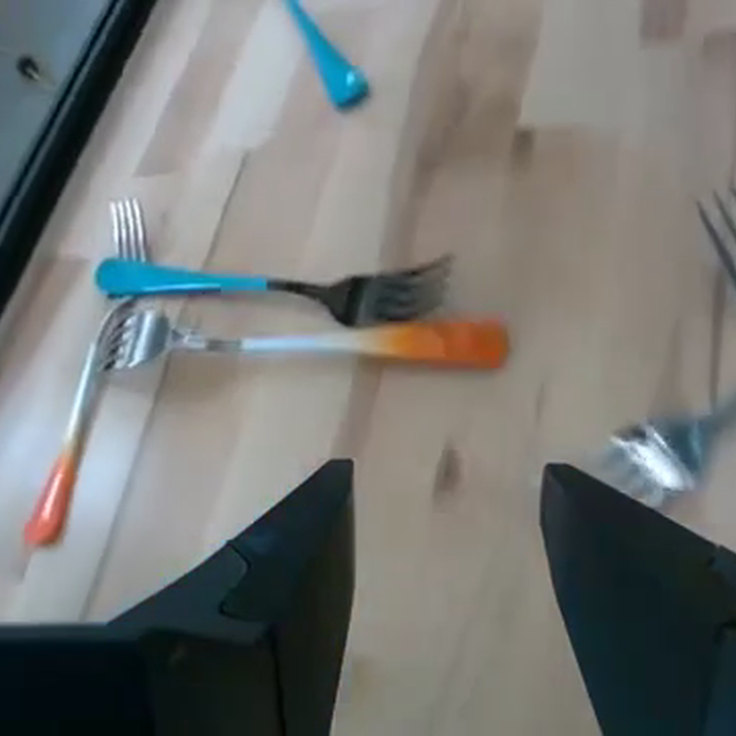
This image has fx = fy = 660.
Do you know how far the fingertips are from the teal handle at pixel [123, 277]?
~0.275 metres

What's the spacing between the jaw tips and the orange handle at pixel [46, 522]?
~0.249 metres

What distance lies between the fork at pixel [395, 295] and the tips of the gripper?
~0.170 metres

